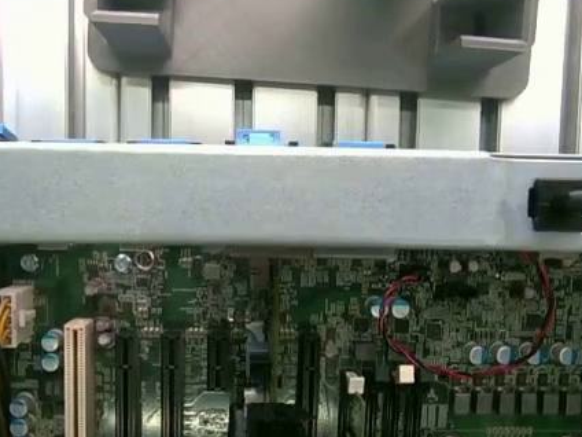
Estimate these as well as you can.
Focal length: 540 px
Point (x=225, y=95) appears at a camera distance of 10.3 in.
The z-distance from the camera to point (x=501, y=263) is 10.0 in.
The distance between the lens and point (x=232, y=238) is 3.6 in.
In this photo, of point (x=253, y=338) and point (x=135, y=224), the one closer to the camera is point (x=135, y=224).
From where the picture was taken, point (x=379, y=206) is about 3.7 in away.
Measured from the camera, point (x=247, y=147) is 3.6 in away.
